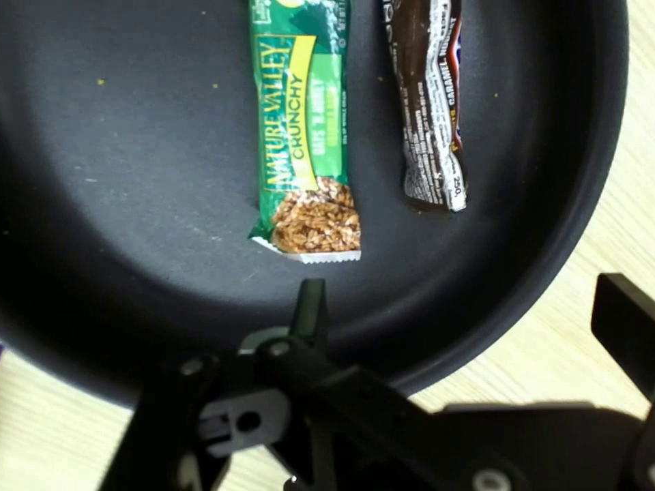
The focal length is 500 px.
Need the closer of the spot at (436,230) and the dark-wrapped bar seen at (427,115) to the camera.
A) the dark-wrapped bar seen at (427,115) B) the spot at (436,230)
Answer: A
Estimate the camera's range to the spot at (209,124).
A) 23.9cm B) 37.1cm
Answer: A
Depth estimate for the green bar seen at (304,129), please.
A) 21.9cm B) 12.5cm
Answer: A
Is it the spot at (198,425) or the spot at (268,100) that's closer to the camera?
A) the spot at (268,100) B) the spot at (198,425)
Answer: B
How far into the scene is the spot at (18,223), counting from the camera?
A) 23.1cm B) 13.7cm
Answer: A
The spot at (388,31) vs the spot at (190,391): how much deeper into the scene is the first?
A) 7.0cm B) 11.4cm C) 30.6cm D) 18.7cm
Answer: B
